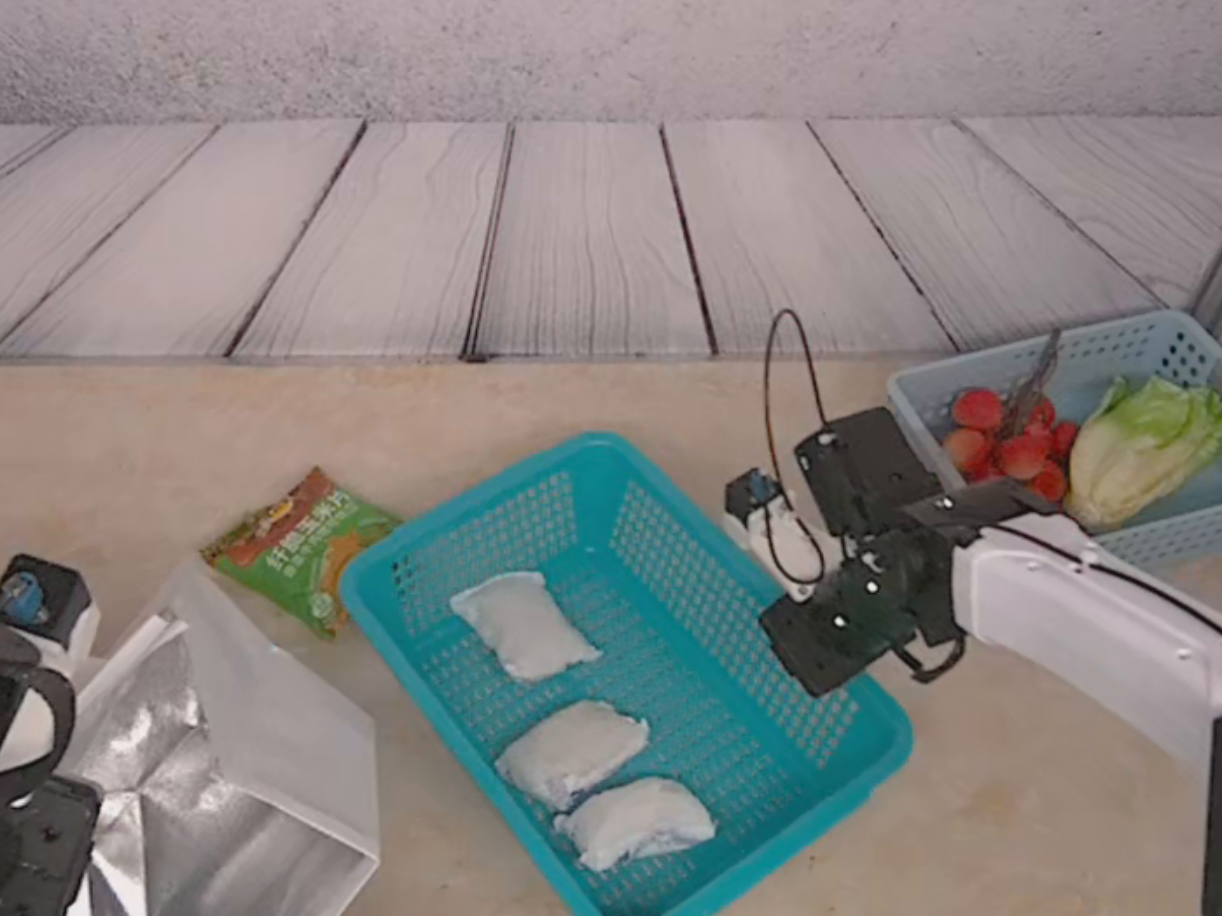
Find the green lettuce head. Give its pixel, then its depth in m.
(1145, 439), 1.086 m
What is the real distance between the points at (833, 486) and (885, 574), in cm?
8.9
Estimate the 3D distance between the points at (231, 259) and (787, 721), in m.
0.624
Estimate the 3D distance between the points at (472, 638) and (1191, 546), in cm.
58.0
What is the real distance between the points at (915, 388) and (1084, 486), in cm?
15.5
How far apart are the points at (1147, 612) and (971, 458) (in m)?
0.533
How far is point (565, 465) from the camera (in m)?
1.025
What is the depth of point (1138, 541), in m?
1.027
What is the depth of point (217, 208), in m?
1.147
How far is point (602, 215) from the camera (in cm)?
114.7
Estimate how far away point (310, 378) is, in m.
1.243
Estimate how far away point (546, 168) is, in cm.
111.5
